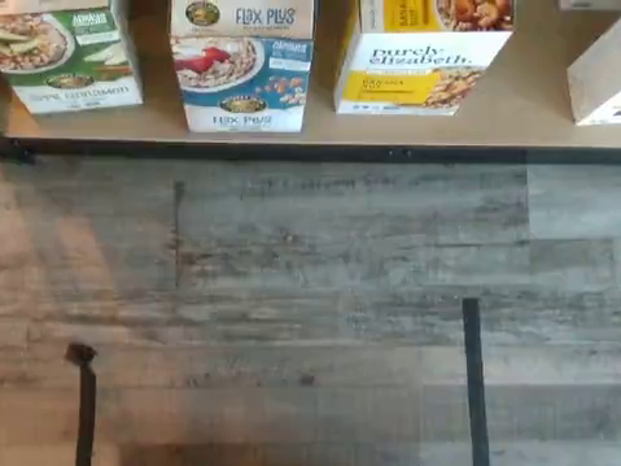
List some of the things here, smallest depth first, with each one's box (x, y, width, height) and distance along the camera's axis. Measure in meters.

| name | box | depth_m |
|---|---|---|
| white yellow granola box | [334, 0, 182, 116] | 0.721 |
| white yellow granola box | [170, 0, 145, 132] | 0.722 |

